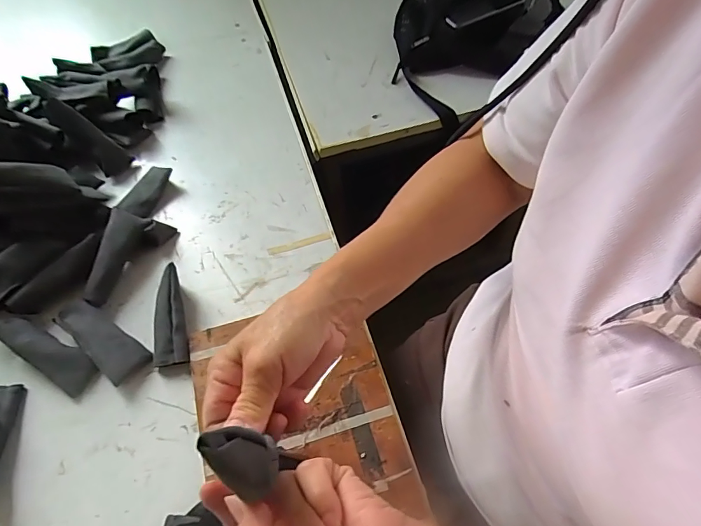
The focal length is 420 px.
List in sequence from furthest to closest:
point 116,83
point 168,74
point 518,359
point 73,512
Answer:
point 168,74 → point 116,83 → point 73,512 → point 518,359

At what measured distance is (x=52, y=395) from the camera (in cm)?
42.3

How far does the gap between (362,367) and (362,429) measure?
5.7 centimetres

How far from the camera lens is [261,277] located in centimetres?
48.5

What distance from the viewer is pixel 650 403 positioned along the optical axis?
7.31 inches

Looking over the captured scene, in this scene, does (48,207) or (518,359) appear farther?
(48,207)

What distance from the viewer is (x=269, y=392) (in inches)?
9.77

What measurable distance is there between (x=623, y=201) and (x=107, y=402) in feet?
1.519

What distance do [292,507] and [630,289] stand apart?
20.2 centimetres

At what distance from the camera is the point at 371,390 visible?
40.6 cm

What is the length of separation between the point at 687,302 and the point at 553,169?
10.2 cm

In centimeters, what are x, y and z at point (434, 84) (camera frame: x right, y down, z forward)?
(12.4, -26.2, 62.4)

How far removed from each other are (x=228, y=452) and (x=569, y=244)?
0.675ft

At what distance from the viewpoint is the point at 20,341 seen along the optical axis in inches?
16.76

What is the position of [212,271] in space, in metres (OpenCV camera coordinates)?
(-0.161, 0.010, 0.494)

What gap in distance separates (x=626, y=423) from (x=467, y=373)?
0.190m

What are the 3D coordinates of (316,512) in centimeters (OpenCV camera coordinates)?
(-1.7, 12.9, 21.6)

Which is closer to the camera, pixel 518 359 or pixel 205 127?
pixel 518 359

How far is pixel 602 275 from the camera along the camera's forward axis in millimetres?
209

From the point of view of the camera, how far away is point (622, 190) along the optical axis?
0.203 metres

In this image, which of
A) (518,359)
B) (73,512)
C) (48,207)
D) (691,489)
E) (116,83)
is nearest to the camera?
(691,489)

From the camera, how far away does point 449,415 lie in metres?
0.390
